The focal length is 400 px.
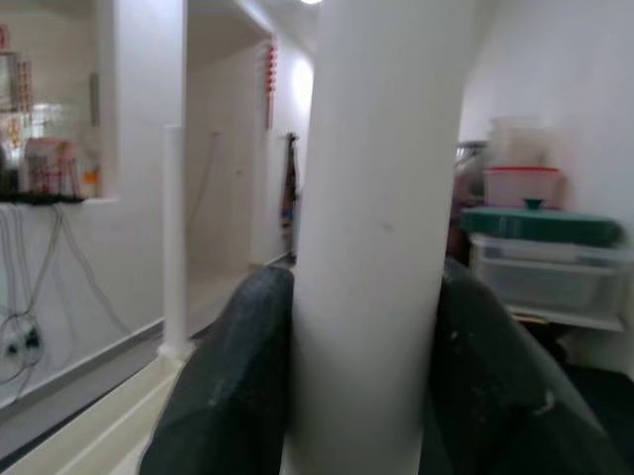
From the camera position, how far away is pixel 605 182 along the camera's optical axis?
2.953 ft

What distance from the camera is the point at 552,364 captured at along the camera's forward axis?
0.208 ft

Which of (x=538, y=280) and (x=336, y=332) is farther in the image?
(x=538, y=280)

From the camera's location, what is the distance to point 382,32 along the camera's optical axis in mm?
67

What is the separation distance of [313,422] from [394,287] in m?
0.03

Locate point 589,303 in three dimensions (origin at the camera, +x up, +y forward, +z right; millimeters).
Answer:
(-133, 771, 513)

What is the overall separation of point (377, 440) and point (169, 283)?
556mm

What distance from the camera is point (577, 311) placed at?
779mm

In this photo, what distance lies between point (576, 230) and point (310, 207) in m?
0.88

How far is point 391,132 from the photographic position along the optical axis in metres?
0.07

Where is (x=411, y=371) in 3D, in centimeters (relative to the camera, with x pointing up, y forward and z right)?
(-2.5, 7.3, 1.6)

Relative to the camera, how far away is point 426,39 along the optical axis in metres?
0.07

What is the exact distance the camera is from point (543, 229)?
0.81 metres

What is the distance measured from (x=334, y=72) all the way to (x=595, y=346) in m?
0.96

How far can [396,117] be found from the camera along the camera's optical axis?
0.07m

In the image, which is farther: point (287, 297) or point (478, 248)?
point (478, 248)

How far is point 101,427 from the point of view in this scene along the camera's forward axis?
1.513 ft

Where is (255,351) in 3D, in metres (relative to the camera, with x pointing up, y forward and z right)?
(-0.019, 0.063, -0.011)

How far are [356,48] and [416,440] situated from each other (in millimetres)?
74

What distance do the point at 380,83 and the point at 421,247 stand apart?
0.095 ft

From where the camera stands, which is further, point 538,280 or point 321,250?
point 538,280
